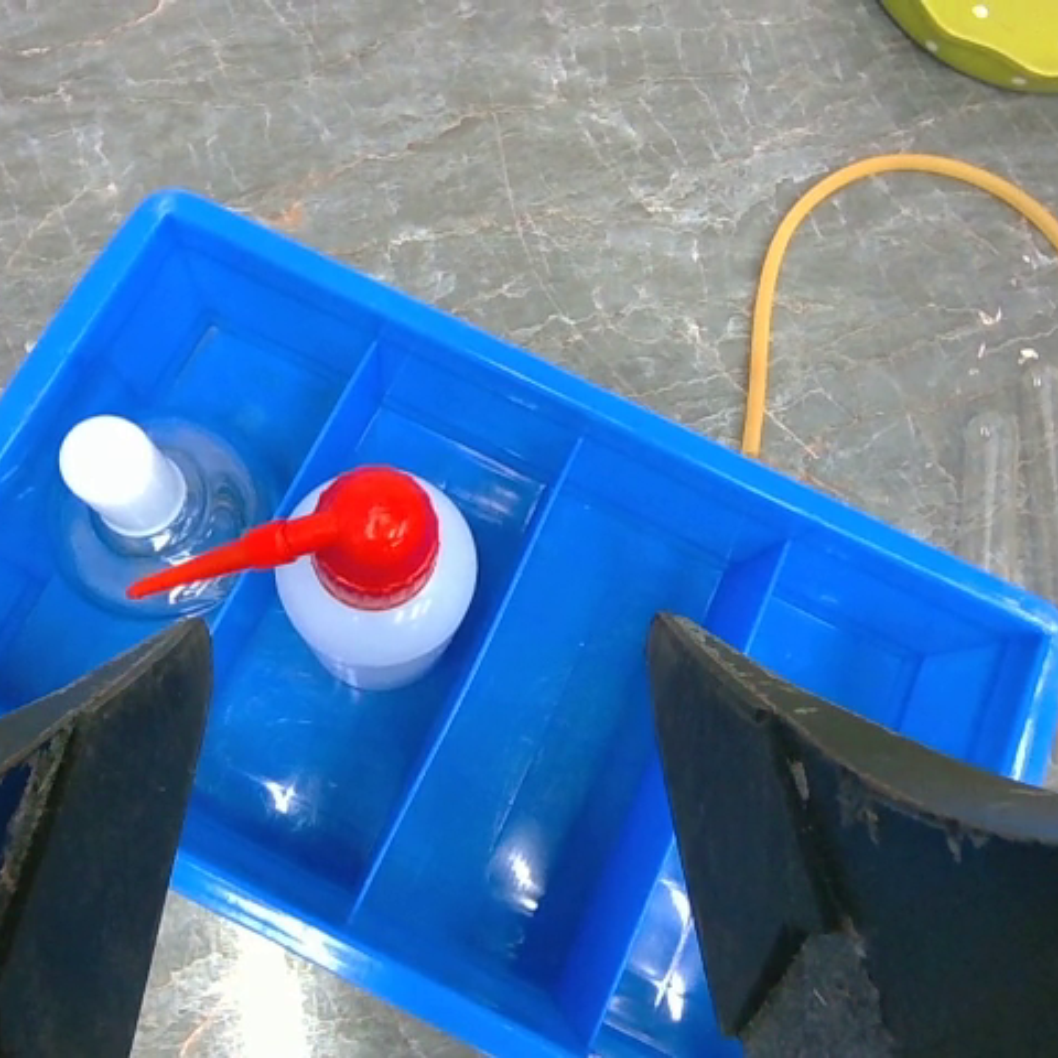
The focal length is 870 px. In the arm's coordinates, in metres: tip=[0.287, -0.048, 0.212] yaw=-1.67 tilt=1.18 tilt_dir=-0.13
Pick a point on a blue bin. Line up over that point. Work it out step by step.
Blue bin: pixel (452, 838)
Going straight down, the gripper lands at: (406, 730)
Error right in the image ≈ 0.018 m
Error up in the image ≈ -0.040 m
Image right, in the arm's axes = (cos(yaw), sin(yaw)) = (cos(-1.67), sin(-1.67)) = (-0.099, -0.995)
Image up, in the arm's axes = (-sin(yaw), cos(yaw)) = (0.995, -0.099)
Move = error right × image right + error up × image up = 0.018 × (-0.099, -0.995) + (-0.040) × (0.995, -0.099) = (-0.042, -0.014) m
Goal = tip + move = (0.287, -0.048) + (-0.042, -0.014) = (0.245, -0.062) m
Length of the move = √((-0.042)² + (-0.014)²) = 0.044 m
Already lined up (within 0.02 m)? 0.044 ≥ 0.02, so no
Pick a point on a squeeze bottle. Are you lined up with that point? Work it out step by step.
Squeeze bottle: pixel (373, 563)
Going straight down, the gripper lands at: (406, 730)
Error right in the image ≈ -0.011 m
Error up in the image ≈ 0.028 m
Image right, in the arm's axes = (cos(yaw), sin(yaw)) = (cos(-1.67), sin(-1.67)) = (-0.099, -0.995)
Image up, in the arm's axes = (-sin(yaw), cos(yaw)) = (0.995, -0.099)
Move = error right × image right + error up × image up = -0.011 × (-0.099, -0.995) + 0.028 × (0.995, -0.099) = (0.029, 0.008) m
Goal = tip + move = (0.287, -0.048) + (0.029, 0.008) = (0.316, -0.040) m
Length of the move = √(0.029² + 0.008²) = 0.030 m
Lined up (within 0.02 m)? 0.030 ≥ 0.02, so no
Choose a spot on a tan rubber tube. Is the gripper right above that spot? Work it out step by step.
Tan rubber tube: pixel (889, 164)
Going straight down, the gripper lands at: (406, 730)
Error right in the image ≈ 0.236 m
Error up in the image ≈ 0.270 m
Image right, in the arm's axes = (cos(yaw), sin(yaw)) = (cos(-1.67), sin(-1.67)) = (-0.099, -0.995)
Image up, in the arm's axes = (-sin(yaw), cos(yaw)) = (0.995, -0.099)
Move = error right × image right + error up × image up = 0.236 × (-0.099, -0.995) + 0.270 × (0.995, -0.099) = (0.245, -0.262) m
Goal = tip + move = (0.287, -0.048) + (0.245, -0.262) = (0.532, -0.310) m
Length of the move = √(0.245² + (-0.262)²) = 0.359 m
Lined up (within 0.02 m)? 0.359 ≥ 0.02, so no
